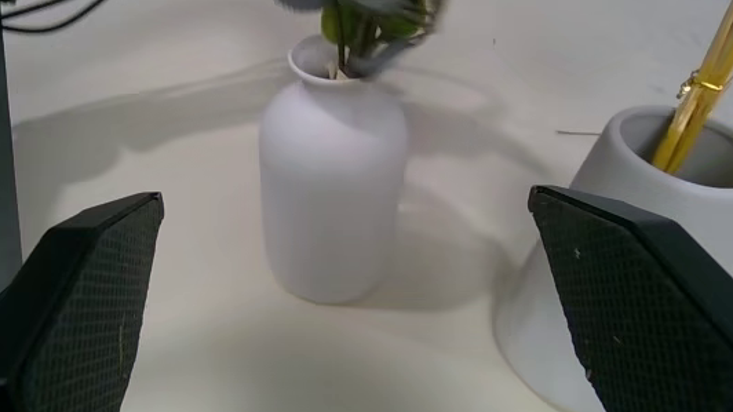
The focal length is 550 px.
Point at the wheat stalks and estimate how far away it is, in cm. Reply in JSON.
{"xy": [703, 83], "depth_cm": 20.2}
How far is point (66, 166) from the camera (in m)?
0.385
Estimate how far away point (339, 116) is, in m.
0.239
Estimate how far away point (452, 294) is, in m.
0.305
